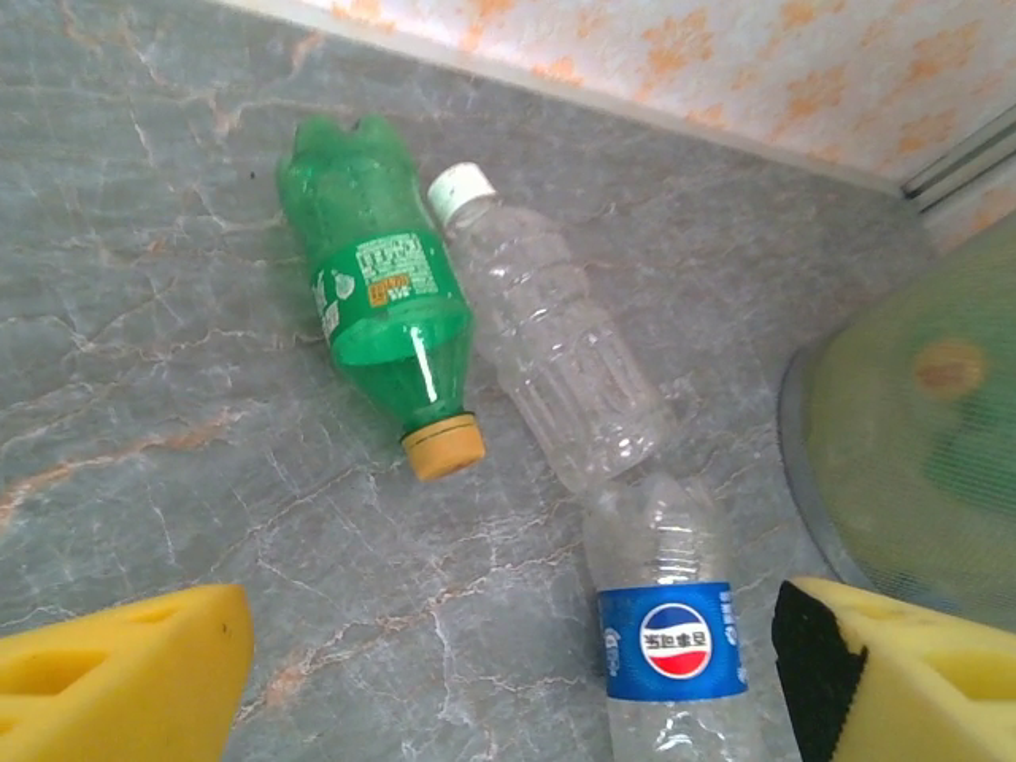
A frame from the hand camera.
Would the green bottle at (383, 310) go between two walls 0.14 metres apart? Yep.
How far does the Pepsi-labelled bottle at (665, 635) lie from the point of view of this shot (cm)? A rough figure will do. Roughly 24 centimetres from the viewpoint.
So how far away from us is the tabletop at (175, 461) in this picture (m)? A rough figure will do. I'd estimate 0.24 metres.
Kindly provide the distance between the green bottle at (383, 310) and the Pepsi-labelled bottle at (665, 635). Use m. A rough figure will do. Approximately 0.17 metres.
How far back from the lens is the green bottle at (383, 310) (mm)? It's 244 millimetres away.
